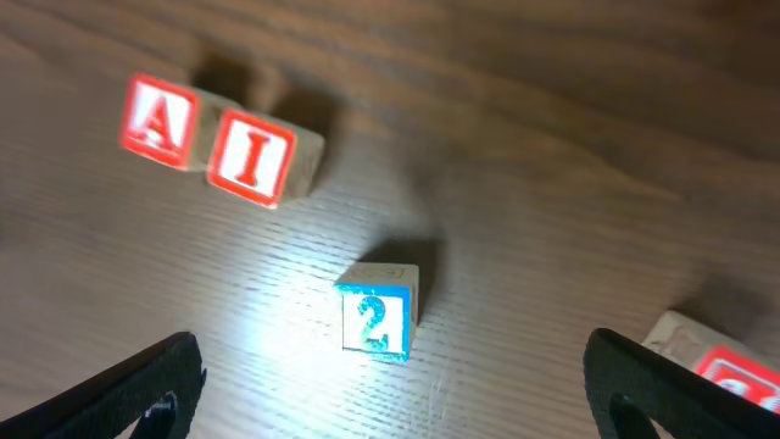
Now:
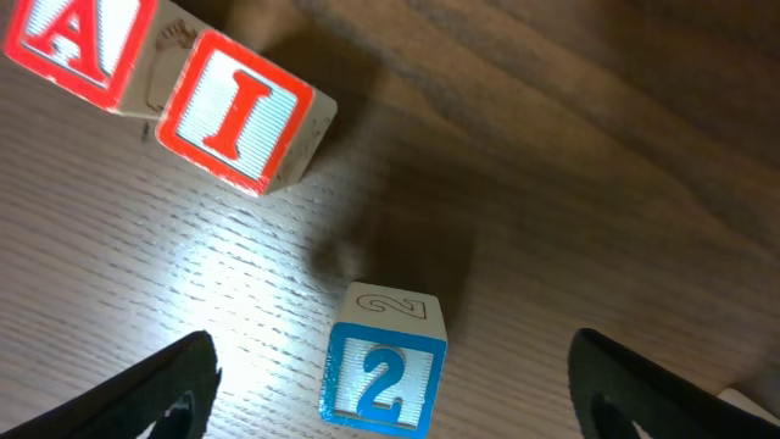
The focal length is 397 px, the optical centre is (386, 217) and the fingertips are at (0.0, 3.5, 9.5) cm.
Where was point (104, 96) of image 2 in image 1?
[176, 161]
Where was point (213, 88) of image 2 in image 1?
[236, 143]
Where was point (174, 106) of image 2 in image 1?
[215, 159]
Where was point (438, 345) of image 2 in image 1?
[404, 291]
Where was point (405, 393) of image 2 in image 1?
[388, 330]
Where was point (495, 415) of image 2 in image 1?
[480, 353]
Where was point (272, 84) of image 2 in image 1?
[269, 134]
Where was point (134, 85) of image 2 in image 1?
[192, 151]
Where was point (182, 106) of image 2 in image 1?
[220, 158]
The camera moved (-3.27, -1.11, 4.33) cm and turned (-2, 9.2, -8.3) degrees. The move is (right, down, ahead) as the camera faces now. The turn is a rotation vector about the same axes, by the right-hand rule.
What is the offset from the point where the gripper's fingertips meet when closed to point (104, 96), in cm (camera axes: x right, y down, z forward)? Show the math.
In image 1: (176, 161)
Lens distortion: small
Without the rotation = (176, 161) rotated by (2, -9.2, 8.3) degrees = (97, 102)
Disparity in x = 97 - 104 = -7 px, too small to triangulate
Estimated depth ≈ 9.2 cm
Right of the camera = (x - centre x) · depth / focal length = (104 - 386) · 9.2 / 397 = -6.5 cm
Down from the camera = (y - centre y) · depth / focal length = (96 - 217) · 9.2 / 397 = -2.8 cm
From the fingertips = (right, down, depth) - fingertips = (-6.5, -2.8, 9.2) - (0.0, 3.5, 9.5) = (-6.5, -6.3, -0.3) cm
Would closing now pinch that exact spot? no
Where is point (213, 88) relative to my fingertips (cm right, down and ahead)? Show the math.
In image 1: (236, 143)
Lens distortion: small
Without the rotation = (236, 143) rotated by (2, -9.2, 8.3) degrees = (171, 95)
Disparity in x = 171 - 213 = -42 px
Pixels from centre = 171 - 386 = -215 px
Depth = (focal length · move right - pixels from centre · move ahead) / disparity = (397 · (-3.27) - (-215) · 4.33) / (-42) = (-1298.19 - (-930.95)) / (-42) = -367.24 / (-42) = 8.7 cm
Right of the camera = (x - centre x) · depth / focal length = (213 - 386) · 8.7 / 397 = -3.8 cm
Down from the camera = (y - centre y) · depth / focal length = (88 - 217) · 8.7 / 397 = -2.8 cm
From the fingertips = (right, down, depth) - fingertips = (-3.8, -2.8, 8.7) - (0.0, 3.5, 9.5) = (-3.8, -6.3, -0.8) cm
Would closing now pinch that exact spot? no
